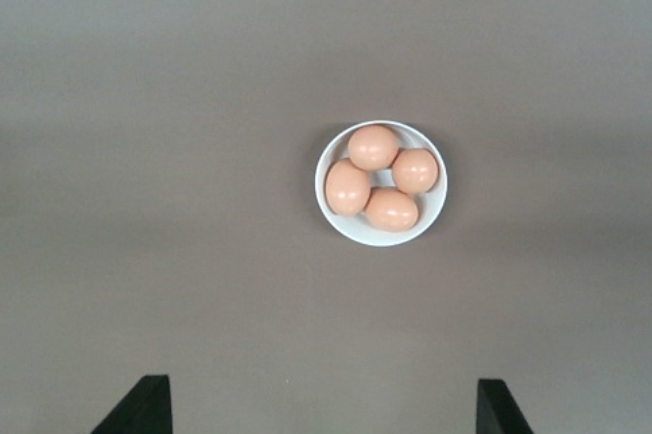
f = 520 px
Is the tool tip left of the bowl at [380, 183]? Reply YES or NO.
YES.

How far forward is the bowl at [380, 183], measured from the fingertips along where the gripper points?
Roughly 13.5 in.

